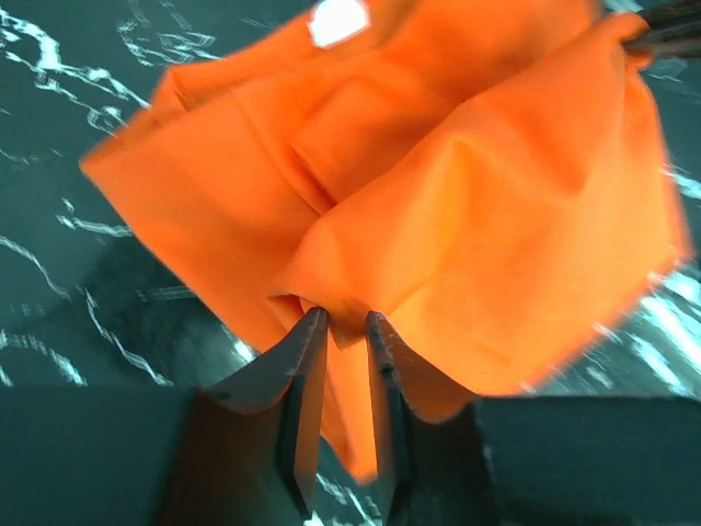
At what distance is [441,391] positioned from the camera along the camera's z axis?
7.9 centimetres

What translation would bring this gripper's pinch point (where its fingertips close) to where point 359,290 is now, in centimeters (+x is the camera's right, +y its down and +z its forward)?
(0.5, -1.1, 0.0)

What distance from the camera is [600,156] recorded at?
0.538 feet

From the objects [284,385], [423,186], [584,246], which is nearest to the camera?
[284,385]

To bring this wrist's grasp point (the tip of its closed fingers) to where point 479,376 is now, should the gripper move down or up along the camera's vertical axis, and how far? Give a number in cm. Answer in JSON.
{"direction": "down", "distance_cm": 3.4}

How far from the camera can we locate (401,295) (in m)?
0.157

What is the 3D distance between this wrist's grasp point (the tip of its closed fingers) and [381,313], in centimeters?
1.5

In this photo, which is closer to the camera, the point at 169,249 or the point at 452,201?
the point at 452,201

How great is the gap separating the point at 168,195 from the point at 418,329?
132 millimetres

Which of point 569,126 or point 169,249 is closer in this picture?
point 569,126

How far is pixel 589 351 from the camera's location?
0.264m

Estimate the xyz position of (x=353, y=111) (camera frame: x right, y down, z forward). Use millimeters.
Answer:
(1, -76, 207)

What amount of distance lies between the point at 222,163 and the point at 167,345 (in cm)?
9.7

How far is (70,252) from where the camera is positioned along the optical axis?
20.4 cm

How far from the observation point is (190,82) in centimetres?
19.8

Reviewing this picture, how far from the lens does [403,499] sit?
0.219 feet

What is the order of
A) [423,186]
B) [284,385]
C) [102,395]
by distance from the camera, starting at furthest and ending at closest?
1. [423,186]
2. [284,385]
3. [102,395]

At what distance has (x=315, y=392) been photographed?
114 millimetres

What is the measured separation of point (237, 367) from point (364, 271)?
114 mm

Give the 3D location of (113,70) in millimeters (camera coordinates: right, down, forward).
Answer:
(-111, -91, 196)

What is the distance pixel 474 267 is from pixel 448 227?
0.087 ft

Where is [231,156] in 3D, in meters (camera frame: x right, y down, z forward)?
(-0.057, -0.052, 0.202)

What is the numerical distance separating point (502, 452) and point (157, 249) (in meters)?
0.197

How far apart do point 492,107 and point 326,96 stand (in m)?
0.081

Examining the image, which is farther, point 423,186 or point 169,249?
point 169,249

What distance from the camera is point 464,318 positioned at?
19.5 centimetres

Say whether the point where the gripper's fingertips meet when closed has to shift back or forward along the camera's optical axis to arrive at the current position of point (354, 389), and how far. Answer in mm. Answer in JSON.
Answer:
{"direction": "forward", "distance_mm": 23}
